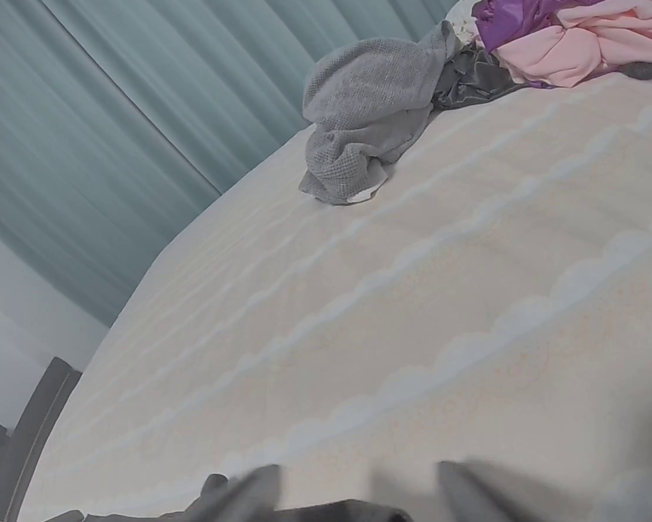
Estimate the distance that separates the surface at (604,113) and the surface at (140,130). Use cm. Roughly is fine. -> 179 cm
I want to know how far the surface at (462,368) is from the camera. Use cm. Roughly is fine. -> 11 cm
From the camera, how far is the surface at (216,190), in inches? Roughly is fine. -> 63 in
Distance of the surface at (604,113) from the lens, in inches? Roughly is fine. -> 6 in
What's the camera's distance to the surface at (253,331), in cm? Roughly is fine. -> 24 cm
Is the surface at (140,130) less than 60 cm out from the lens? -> no
